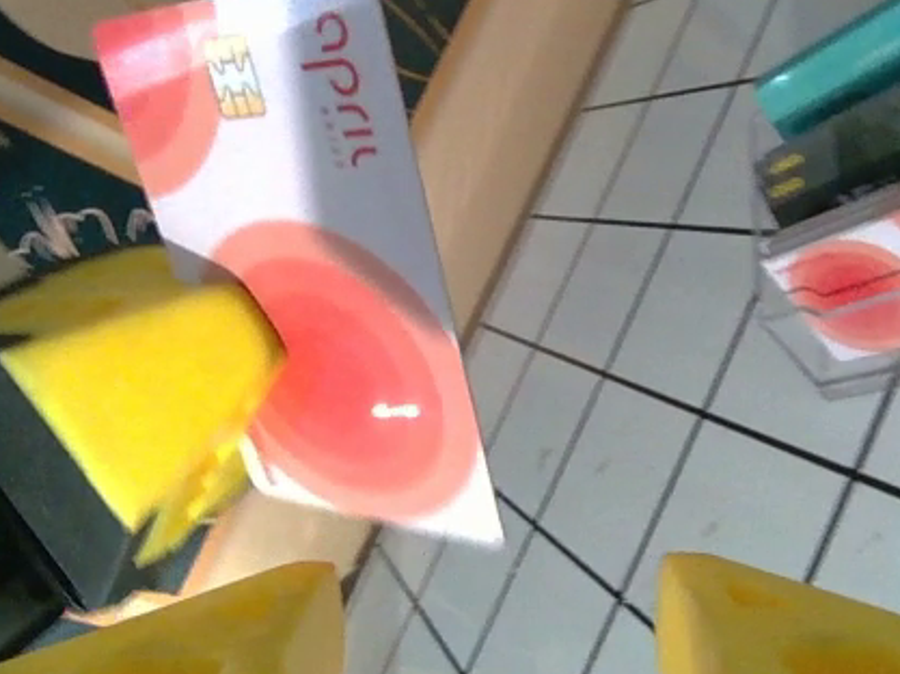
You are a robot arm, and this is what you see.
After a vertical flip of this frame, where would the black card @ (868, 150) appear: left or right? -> Right
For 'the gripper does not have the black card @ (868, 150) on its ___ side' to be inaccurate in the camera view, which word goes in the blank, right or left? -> Right
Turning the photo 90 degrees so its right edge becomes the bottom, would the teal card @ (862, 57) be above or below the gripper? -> Below
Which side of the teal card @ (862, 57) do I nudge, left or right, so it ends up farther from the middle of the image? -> Left
